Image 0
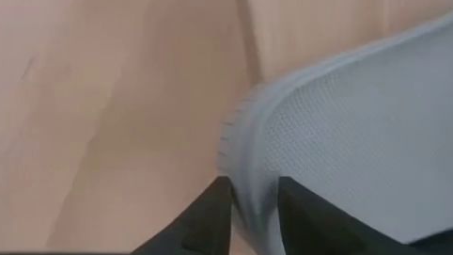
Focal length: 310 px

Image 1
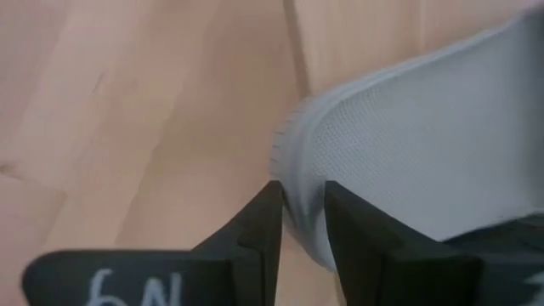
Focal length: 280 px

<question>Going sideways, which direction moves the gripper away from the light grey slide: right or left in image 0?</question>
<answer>left</answer>
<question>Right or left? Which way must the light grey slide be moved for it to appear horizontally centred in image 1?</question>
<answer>left</answer>
